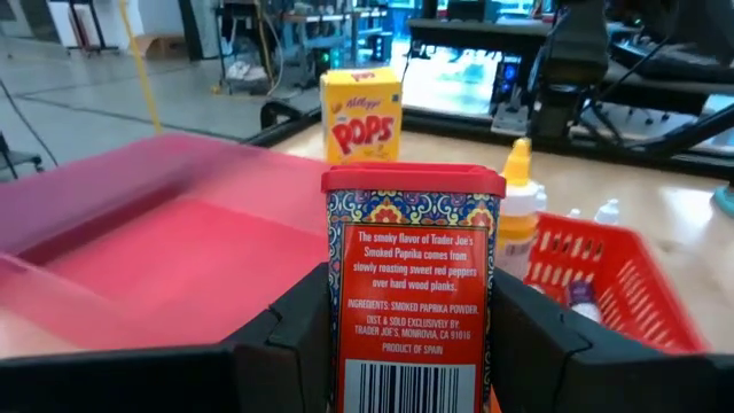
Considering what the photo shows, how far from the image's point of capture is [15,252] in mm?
257

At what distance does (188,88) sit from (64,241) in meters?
4.761

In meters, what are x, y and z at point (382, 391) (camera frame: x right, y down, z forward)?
(0.003, 0.041, 0.085)

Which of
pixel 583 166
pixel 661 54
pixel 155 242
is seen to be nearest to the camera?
pixel 155 242

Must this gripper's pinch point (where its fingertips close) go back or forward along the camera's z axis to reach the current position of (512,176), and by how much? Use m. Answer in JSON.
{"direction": "forward", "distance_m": 0.095}

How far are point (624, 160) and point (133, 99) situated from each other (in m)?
4.462

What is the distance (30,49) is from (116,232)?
7125mm

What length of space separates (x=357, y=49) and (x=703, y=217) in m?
5.238

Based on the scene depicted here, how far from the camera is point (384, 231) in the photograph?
87 mm

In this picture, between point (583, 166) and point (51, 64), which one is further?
point (51, 64)

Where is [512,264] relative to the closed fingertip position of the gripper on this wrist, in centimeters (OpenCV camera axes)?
(7.5, 1.3, 11.2)

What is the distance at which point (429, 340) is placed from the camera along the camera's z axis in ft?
0.278

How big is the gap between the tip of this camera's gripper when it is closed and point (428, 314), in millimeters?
25

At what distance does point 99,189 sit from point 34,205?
1.81 inches

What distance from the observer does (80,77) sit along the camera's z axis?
4.476 meters

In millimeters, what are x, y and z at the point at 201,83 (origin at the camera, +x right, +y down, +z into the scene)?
(-2150, -1621, 4699)

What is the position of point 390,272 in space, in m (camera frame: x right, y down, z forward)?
(0.005, 0.014, 0.086)

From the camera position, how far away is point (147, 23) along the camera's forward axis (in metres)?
5.330

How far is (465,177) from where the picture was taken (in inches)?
3.42

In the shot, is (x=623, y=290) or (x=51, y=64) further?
(x=51, y=64)

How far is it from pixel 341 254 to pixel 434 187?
0.027 metres

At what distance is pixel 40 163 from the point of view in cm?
234.6

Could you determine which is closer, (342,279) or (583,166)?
(342,279)

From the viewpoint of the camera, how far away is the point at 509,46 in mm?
886

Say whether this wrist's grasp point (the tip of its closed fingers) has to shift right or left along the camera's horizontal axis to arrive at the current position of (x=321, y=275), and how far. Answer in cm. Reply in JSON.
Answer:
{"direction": "left", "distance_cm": 2.2}

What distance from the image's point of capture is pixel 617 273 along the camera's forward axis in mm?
243

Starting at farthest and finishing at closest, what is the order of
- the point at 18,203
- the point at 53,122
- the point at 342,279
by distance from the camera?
the point at 53,122
the point at 18,203
the point at 342,279
